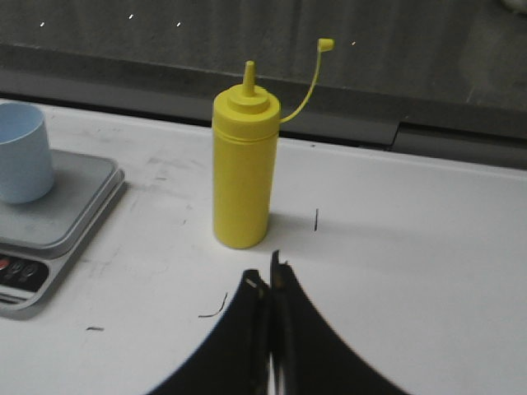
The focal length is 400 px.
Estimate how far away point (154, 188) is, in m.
0.516
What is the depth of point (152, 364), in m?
0.345
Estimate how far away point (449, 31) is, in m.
0.754
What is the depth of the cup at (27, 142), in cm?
40.8
